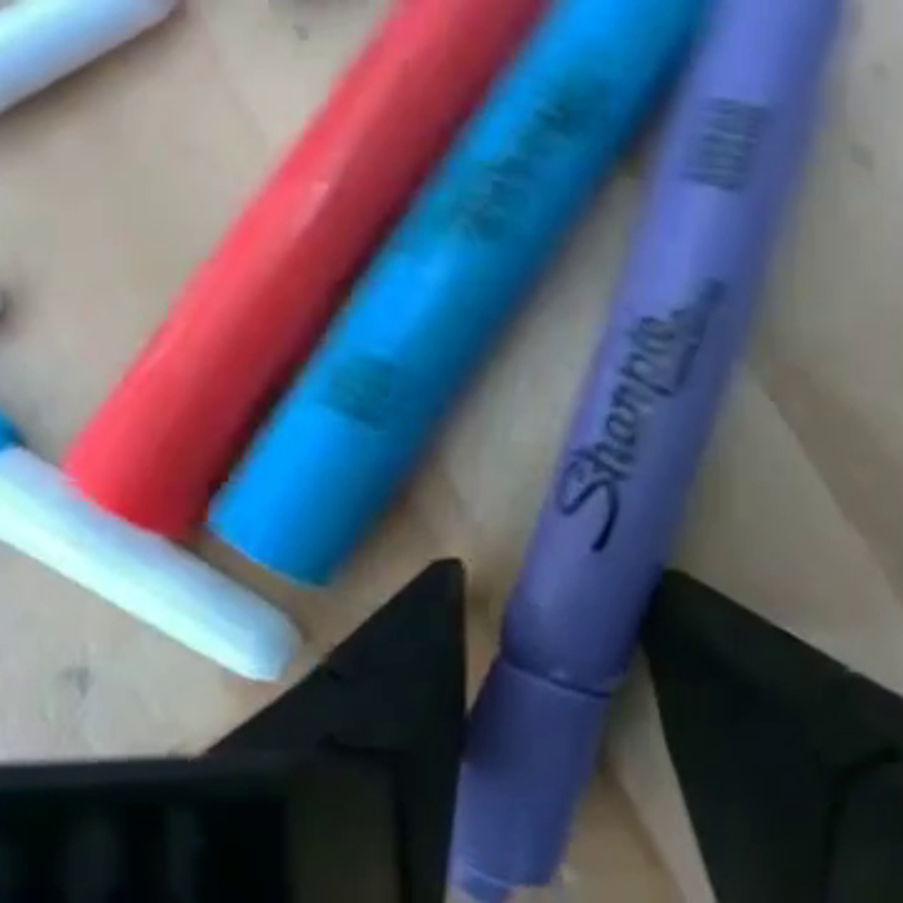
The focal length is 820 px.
(1) One statement says the red highlighter at <289, 252> is right of the image centre; another says it is left. Which should be rejected, the second or the first?
Solution: The first.
(2) If we keep only the pixel columns to the left of the red highlighter at <289, 252>'s center, is the blue highlighter at <437, 317>'s center kept?
Solution: No.
